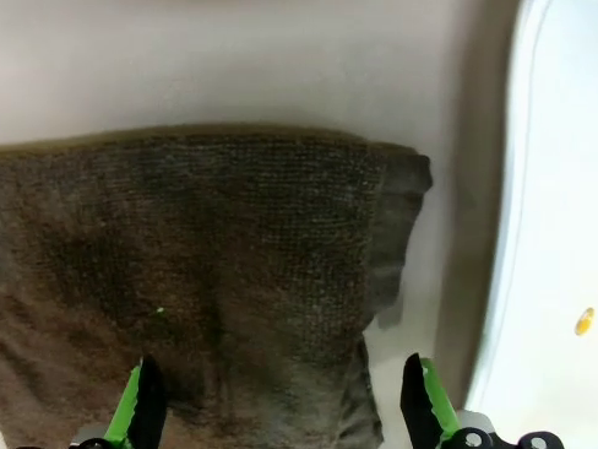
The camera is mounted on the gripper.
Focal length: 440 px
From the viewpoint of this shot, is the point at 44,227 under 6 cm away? no
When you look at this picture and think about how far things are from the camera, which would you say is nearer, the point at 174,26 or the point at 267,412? the point at 174,26
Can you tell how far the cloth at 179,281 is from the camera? approximately 13 cm
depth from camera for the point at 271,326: approximately 13 cm
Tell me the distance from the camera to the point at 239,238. approximately 13 cm
